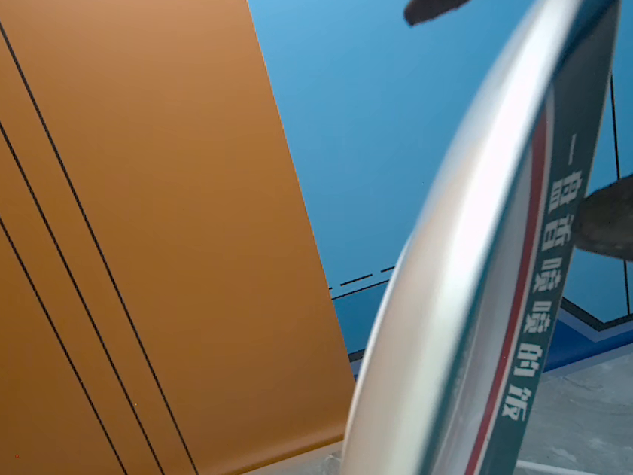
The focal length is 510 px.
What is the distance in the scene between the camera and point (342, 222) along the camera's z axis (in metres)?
0.513

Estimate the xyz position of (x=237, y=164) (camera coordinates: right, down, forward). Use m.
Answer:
(-0.075, -0.063, 0.489)

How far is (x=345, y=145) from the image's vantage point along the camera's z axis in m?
0.495

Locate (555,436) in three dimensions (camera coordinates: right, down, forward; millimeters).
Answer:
(224, 175, 457)

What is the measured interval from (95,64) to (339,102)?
215 millimetres

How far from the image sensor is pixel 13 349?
0.512 metres

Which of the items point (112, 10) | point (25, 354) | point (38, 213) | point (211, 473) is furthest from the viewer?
point (211, 473)

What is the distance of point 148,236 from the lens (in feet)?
1.634

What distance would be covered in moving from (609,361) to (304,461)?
34.4 centimetres

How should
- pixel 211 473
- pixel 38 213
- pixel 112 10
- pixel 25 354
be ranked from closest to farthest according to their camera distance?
pixel 112 10 < pixel 38 213 < pixel 25 354 < pixel 211 473

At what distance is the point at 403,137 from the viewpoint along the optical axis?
1.636 ft

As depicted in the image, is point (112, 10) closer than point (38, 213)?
Yes

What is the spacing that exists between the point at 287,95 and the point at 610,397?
0.416 m

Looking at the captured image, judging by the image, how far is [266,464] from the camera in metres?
0.569

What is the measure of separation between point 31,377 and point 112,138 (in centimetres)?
24.9

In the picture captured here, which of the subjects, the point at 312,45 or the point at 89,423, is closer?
the point at 312,45

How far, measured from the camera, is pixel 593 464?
1.365 feet

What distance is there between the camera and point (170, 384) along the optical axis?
1.765 ft

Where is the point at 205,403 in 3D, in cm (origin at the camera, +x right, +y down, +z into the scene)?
(-12.2, 17.2, 54.7)

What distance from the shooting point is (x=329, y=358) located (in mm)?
549

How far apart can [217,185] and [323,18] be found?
171 mm

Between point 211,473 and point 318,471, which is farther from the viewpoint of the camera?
point 211,473

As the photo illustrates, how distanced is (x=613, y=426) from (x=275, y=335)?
33.6 cm
